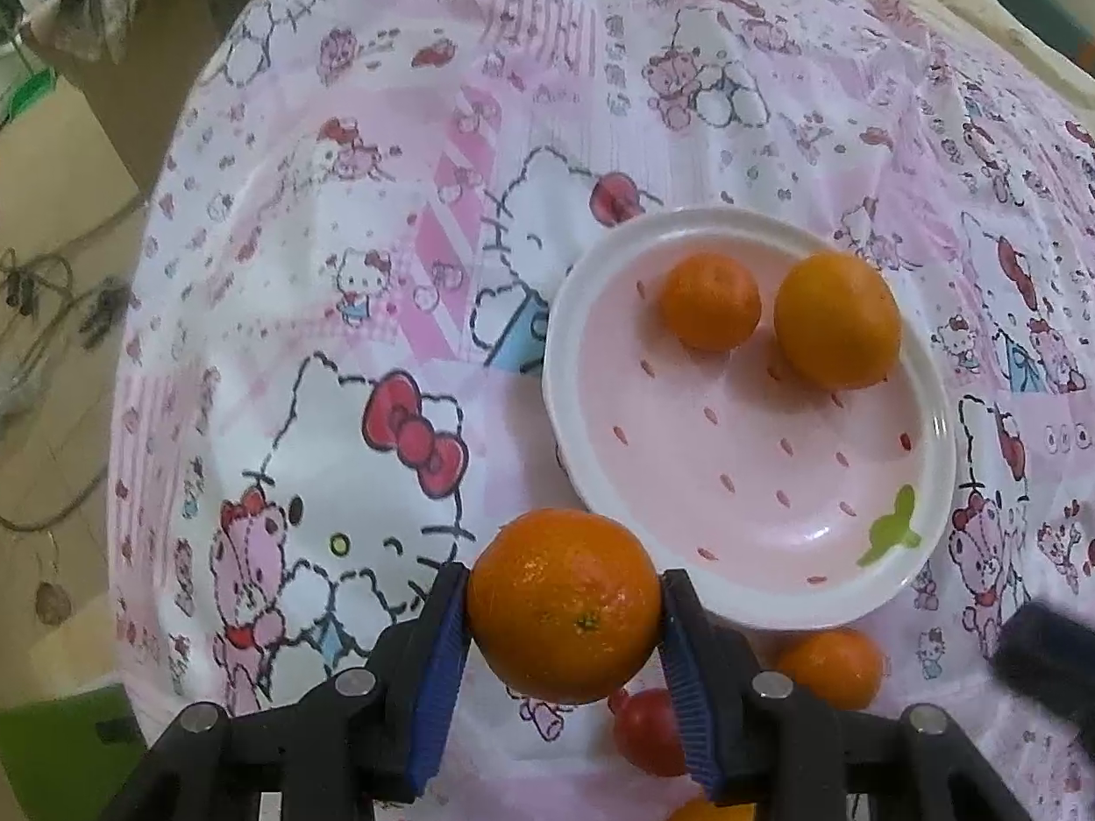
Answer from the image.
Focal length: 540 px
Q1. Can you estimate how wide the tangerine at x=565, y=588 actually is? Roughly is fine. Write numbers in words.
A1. Four centimetres.

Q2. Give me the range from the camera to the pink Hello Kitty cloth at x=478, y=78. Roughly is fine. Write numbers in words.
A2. Twenty-five centimetres.

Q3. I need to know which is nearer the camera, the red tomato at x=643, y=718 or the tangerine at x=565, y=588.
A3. The tangerine.

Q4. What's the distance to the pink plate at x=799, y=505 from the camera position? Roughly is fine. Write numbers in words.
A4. Twenty-two centimetres.

